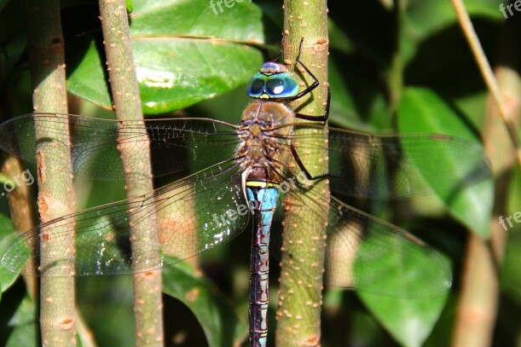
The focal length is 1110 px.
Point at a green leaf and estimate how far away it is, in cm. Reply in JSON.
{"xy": [433, 173], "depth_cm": 21.7}
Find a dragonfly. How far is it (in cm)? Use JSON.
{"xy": [249, 193], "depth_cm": 21.9}
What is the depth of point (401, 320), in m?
0.223
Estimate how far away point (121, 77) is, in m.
0.179
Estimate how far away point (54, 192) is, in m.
0.185
